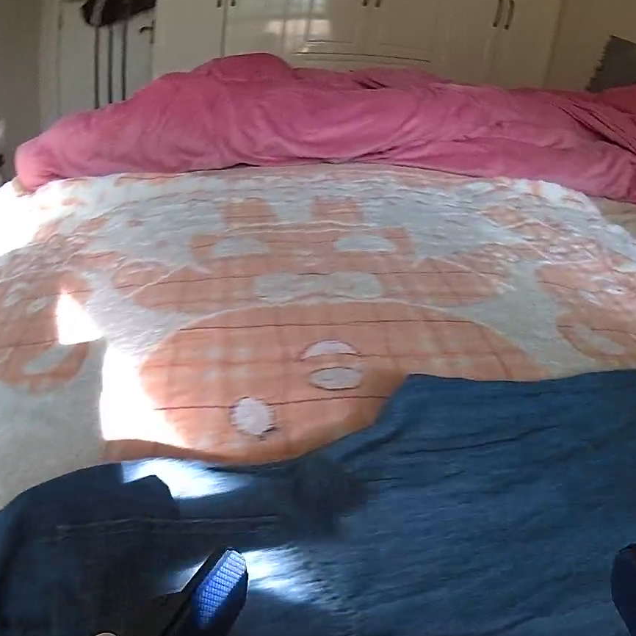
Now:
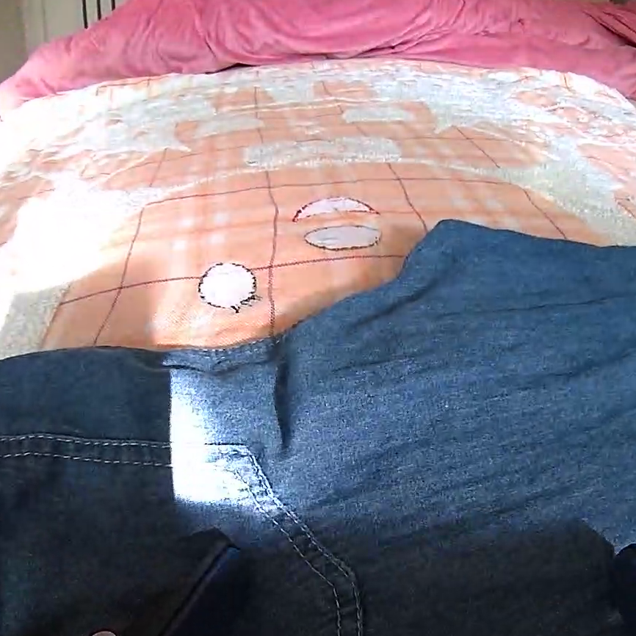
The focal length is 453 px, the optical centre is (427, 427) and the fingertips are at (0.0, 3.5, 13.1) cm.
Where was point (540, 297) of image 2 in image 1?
[478, 435]
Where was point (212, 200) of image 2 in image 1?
[233, 333]
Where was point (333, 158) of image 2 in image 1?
[328, 296]
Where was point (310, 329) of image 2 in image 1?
[316, 458]
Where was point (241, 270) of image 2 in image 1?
[263, 405]
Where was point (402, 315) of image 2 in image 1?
[379, 452]
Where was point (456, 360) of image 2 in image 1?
[416, 482]
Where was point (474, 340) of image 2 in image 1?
[428, 470]
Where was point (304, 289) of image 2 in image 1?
[309, 423]
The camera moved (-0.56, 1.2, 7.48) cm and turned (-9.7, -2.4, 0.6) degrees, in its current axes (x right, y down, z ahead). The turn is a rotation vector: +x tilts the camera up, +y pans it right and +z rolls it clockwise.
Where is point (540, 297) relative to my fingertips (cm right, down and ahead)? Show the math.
In image 1: (478, 435)
Lens distortion: too large to triangulate
Depth ≈ 16.0 cm
Right of the camera ≈ 4.2 cm
Down from the camera ≈ -4.9 cm
From the fingertips = (right, down, depth) - fingertips = (4.2, -4.9, 16.0) - (0.0, 3.5, 13.1) = (4.2, -8.4, 2.9) cm
Between the fingers? no
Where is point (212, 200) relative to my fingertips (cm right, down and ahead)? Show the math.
In image 1: (233, 333)
Lens distortion: too large to triangulate
Depth ≈ 20.6 cm
Right of the camera ≈ -11.8 cm
Down from the camera ≈ -12.5 cm
From the fingertips = (right, down, depth) - fingertips = (-11.8, -12.5, 20.6) - (0.0, 3.5, 13.1) = (-11.8, -16.0, 7.5) cm
Between the fingers? no
